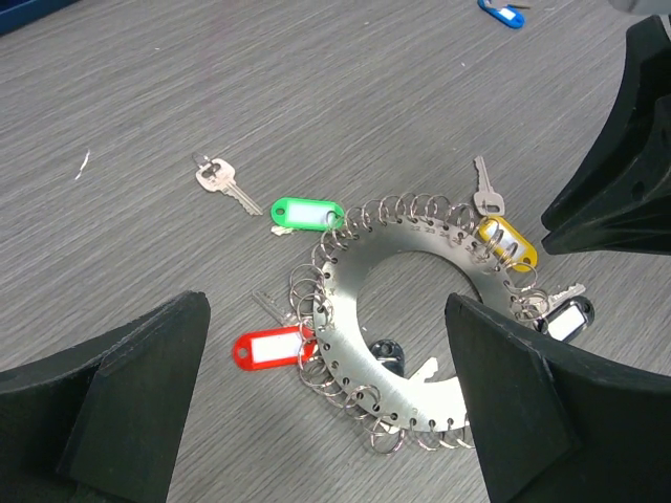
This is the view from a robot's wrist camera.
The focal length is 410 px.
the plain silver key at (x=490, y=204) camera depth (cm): 30
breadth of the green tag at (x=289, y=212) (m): 0.02
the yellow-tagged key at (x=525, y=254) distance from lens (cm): 29
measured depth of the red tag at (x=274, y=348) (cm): 24
